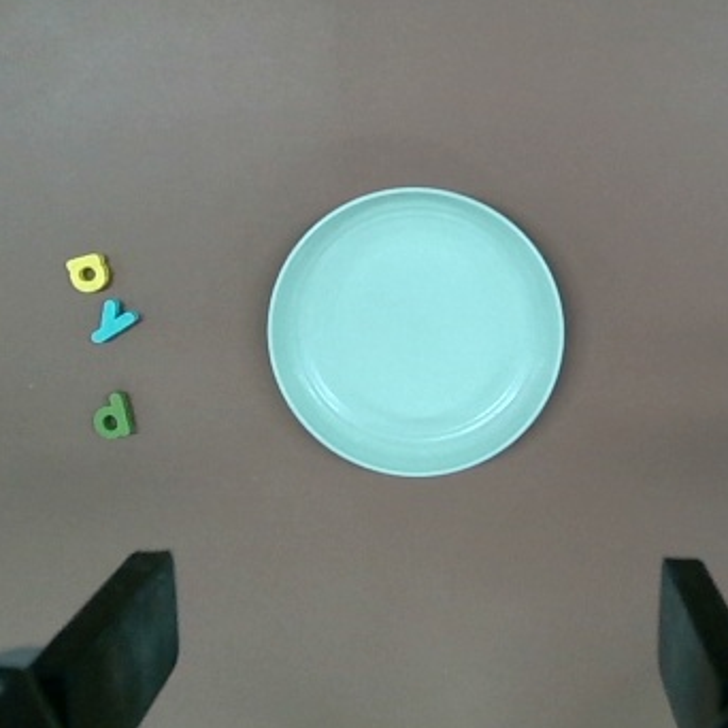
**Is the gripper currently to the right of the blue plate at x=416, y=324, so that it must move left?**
Yes.

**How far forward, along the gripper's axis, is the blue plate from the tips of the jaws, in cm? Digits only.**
40.8

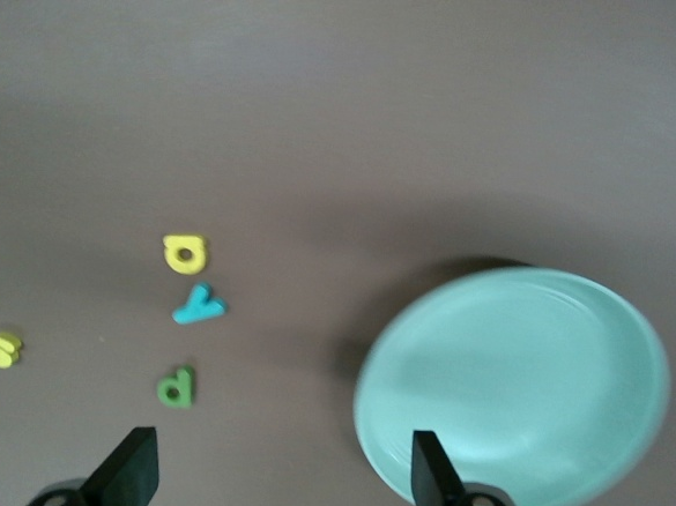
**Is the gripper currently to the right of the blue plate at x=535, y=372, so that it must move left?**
No.

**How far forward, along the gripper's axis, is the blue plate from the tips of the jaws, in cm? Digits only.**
14.1

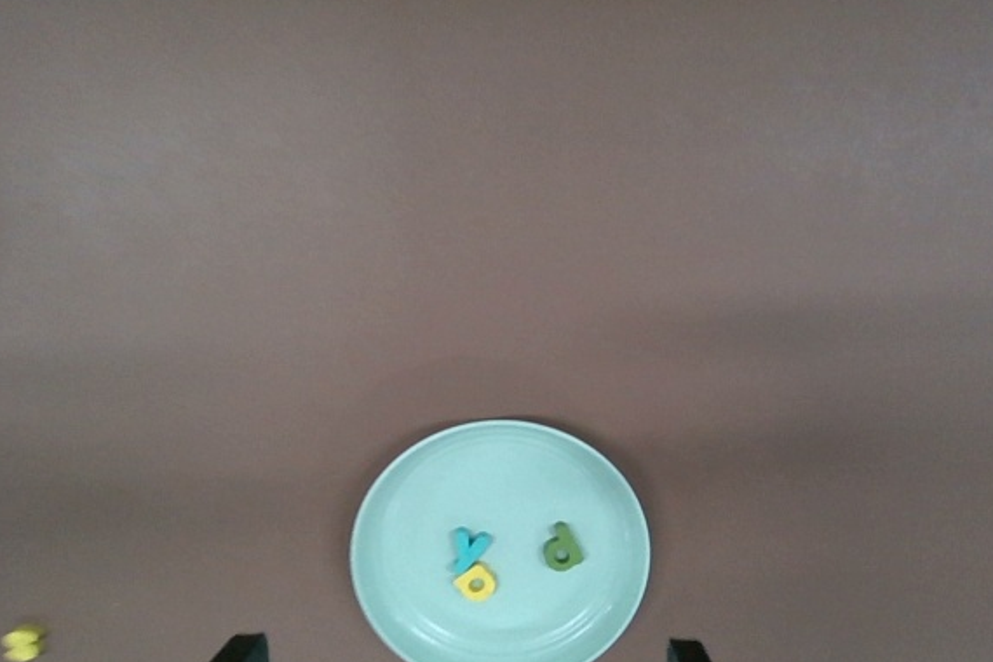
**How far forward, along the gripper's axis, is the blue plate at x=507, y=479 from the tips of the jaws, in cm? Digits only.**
29.0

